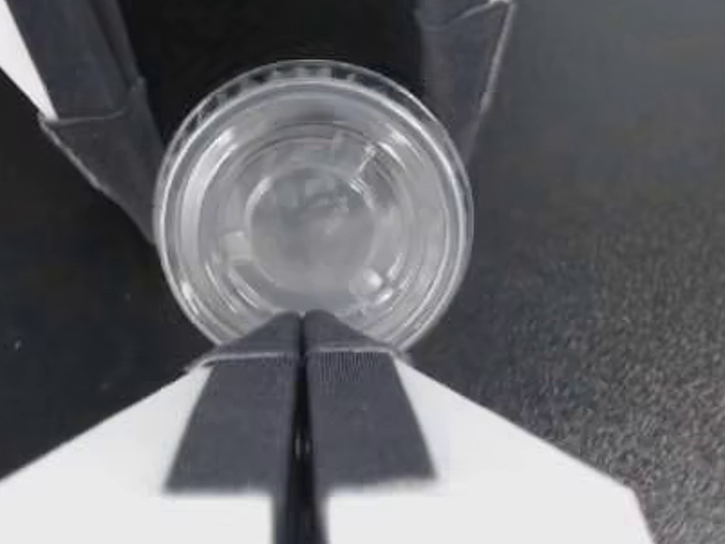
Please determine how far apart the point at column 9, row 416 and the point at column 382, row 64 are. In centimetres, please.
8.7 centimetres
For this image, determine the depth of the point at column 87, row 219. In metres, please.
0.191 metres
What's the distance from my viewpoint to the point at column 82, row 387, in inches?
7.2 inches
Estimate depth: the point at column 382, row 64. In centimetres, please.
20.4 centimetres
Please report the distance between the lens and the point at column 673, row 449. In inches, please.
7.4 inches
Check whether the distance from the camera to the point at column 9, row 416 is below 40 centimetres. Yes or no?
yes
